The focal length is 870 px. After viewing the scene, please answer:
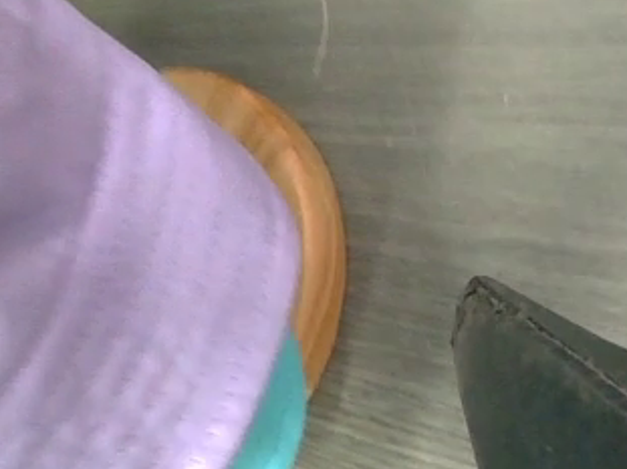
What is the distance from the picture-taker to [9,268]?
15.7 cm

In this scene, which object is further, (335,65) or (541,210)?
(335,65)

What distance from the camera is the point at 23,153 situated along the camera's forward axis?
156mm

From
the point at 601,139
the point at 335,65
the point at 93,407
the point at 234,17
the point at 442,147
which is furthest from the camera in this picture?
the point at 234,17

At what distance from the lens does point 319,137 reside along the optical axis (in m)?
0.299

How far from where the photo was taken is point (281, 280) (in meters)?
0.199

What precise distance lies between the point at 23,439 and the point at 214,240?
5.7 cm

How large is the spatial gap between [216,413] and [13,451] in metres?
0.043

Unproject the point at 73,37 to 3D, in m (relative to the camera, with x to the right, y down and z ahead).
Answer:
(-0.049, -0.040, 0.173)

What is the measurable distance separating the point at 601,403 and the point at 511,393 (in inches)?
1.13

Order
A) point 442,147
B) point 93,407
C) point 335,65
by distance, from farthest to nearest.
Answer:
point 335,65 → point 442,147 → point 93,407

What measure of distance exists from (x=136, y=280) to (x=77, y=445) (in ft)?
0.113

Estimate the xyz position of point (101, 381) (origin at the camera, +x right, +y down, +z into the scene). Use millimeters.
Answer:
(-42, 29, 171)

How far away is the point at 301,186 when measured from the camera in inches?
10.95

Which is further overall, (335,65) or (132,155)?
(335,65)

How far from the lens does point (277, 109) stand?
30.2 centimetres

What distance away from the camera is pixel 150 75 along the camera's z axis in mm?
190

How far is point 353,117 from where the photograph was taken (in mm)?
293

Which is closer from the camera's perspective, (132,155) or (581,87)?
(132,155)

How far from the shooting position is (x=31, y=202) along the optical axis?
15.9 centimetres

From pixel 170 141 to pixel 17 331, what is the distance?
0.052 meters

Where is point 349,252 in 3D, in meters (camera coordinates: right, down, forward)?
(0.011, 0.006, 0.283)

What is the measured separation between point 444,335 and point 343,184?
0.061 m
